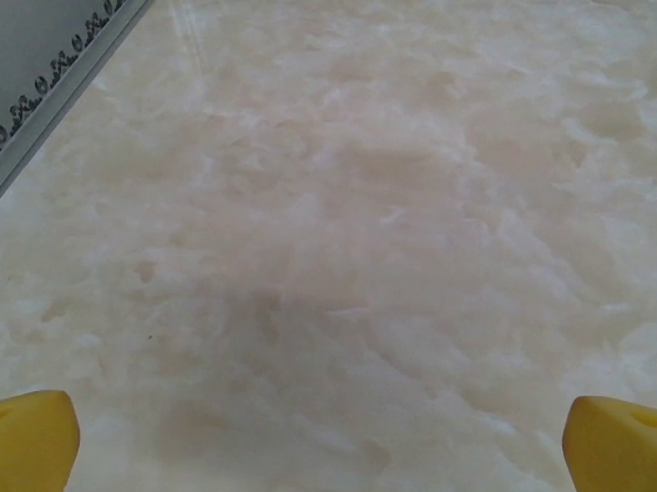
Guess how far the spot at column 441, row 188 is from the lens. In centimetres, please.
28.3cm
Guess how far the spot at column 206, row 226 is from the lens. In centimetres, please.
27.2cm
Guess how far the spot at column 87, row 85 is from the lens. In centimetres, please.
35.2cm
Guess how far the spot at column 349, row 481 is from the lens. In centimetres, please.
20.0cm
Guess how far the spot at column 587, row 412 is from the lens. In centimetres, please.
8.9cm
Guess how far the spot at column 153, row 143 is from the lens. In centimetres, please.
30.8cm
